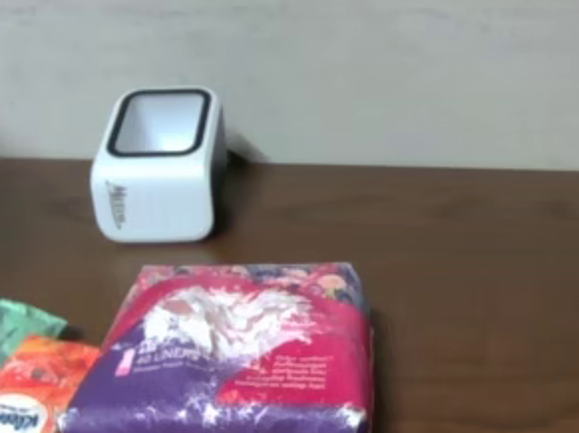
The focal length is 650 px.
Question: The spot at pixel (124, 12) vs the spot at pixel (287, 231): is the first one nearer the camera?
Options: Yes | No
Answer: No

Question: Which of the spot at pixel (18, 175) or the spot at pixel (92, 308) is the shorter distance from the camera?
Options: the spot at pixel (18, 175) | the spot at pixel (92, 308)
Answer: the spot at pixel (92, 308)

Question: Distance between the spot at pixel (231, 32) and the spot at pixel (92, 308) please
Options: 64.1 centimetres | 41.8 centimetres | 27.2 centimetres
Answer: 27.2 centimetres

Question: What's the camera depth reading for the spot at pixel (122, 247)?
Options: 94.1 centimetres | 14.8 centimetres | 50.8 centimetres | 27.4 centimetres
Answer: 50.8 centimetres

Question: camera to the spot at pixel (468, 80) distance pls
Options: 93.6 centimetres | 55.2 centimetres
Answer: 55.2 centimetres

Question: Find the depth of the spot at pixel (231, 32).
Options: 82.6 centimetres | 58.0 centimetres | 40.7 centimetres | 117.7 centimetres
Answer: 58.0 centimetres

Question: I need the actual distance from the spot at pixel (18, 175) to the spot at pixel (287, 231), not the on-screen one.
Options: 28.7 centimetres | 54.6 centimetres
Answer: 28.7 centimetres

